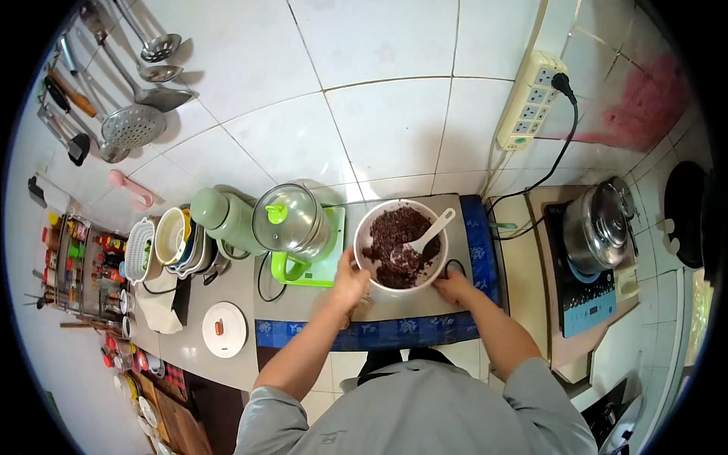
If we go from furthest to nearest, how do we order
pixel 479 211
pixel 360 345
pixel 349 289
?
1. pixel 479 211
2. pixel 360 345
3. pixel 349 289

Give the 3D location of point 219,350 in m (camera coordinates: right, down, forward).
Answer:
(-0.453, 0.387, 0.561)

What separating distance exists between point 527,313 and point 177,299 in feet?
3.784

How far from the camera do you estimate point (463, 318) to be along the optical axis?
0.570m

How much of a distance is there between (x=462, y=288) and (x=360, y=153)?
1.222 feet

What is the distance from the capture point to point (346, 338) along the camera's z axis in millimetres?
586

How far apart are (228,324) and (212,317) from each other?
0.071m

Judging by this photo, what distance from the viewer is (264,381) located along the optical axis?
0.945 ft

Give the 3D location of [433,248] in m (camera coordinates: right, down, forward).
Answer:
(0.166, 0.048, 0.531)

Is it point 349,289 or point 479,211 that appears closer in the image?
point 349,289

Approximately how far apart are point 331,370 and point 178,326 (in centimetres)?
92.5

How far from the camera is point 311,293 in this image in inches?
25.29

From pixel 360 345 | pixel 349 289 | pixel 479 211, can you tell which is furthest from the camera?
pixel 479 211

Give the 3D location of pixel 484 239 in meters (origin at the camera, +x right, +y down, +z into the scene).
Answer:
(0.356, 0.035, 0.623)

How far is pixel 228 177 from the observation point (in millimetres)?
551

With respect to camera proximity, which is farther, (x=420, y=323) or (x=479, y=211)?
(x=479, y=211)

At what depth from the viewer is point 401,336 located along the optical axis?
0.567 m

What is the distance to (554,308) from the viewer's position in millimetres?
494

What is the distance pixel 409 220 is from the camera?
1.757 feet

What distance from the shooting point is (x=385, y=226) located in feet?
1.804

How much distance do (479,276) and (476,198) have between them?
9.41 inches

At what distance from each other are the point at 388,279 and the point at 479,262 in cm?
28.6
